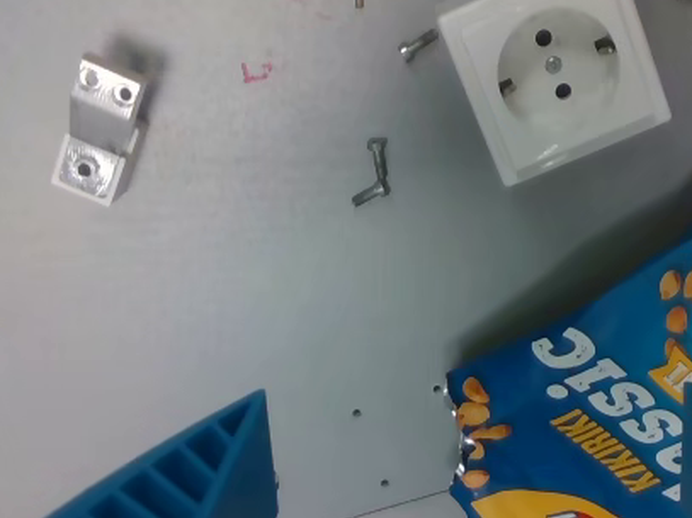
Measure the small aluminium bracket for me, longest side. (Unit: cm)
4.2 cm
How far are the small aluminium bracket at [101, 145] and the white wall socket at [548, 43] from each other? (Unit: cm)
13.7 cm
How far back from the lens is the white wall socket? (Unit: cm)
30.0 cm
